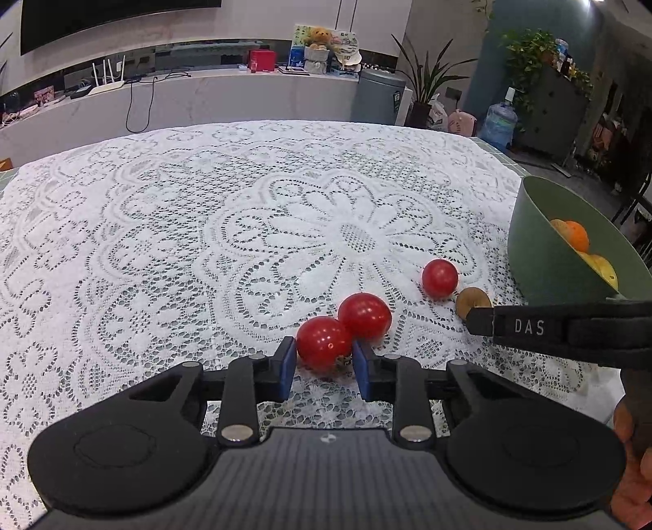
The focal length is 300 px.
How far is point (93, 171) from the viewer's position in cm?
28.6

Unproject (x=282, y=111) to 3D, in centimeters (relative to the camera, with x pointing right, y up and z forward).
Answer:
(-24.5, 88.3, 149.1)

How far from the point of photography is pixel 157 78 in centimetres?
115.0

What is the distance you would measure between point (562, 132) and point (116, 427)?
3740 millimetres

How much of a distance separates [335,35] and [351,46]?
0.12 meters

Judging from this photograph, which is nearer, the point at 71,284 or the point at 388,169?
the point at 71,284

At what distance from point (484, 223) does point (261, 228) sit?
248mm

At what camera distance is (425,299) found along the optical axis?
0.22 m

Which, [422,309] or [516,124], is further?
[516,124]

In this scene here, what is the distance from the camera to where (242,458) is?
52mm

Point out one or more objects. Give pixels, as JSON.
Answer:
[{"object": "lace tablecloth", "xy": [163, 228]}]

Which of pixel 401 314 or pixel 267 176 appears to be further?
pixel 267 176

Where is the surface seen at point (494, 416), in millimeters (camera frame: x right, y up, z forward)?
(41, -35, 60)

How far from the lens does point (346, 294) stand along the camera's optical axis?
21.3cm

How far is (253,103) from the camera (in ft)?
4.60

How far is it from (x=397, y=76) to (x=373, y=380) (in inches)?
69.54

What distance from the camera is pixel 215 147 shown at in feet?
1.16

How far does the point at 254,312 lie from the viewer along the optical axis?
189mm
